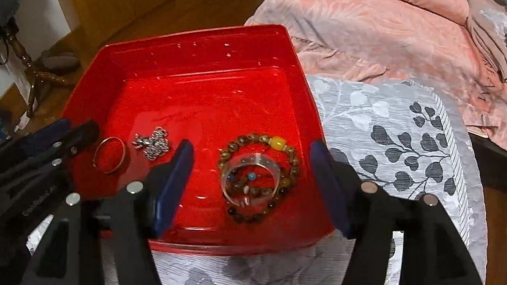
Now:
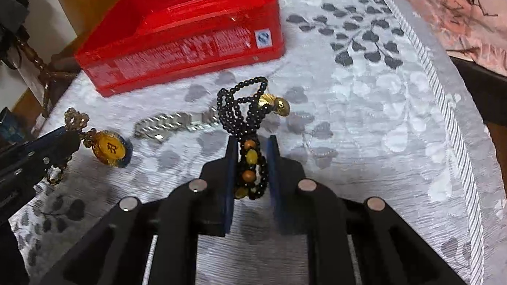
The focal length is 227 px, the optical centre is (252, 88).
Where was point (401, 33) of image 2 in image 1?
[452, 189]
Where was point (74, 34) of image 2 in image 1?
[68, 29]
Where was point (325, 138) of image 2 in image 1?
out of view
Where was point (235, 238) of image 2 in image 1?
out of view
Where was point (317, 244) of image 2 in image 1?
on the gripper
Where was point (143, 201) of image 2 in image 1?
out of view
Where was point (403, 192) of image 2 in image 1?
out of view
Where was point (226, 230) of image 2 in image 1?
on the gripper
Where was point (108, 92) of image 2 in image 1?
hidden
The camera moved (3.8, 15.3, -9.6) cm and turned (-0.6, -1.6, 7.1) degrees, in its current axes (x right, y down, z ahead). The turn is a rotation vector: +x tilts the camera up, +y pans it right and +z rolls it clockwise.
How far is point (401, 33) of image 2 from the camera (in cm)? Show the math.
In image 1: (452, 189)
Lens distortion: too large to triangulate
Depth ~ 24.5 cm
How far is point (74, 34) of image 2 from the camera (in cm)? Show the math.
In image 1: (68, 29)
Lens distortion: too large to triangulate
Depth ~ 142.3 cm
